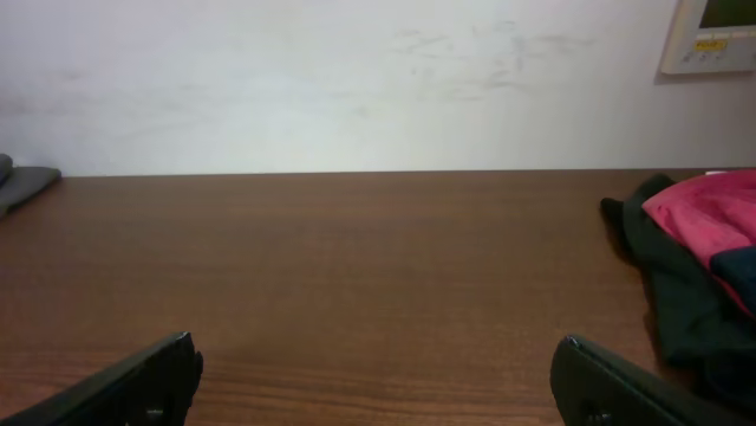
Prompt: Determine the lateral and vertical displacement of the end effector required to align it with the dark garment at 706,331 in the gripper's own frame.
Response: right by 25.5 cm, then down by 13.4 cm

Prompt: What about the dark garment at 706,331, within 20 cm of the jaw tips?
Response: no

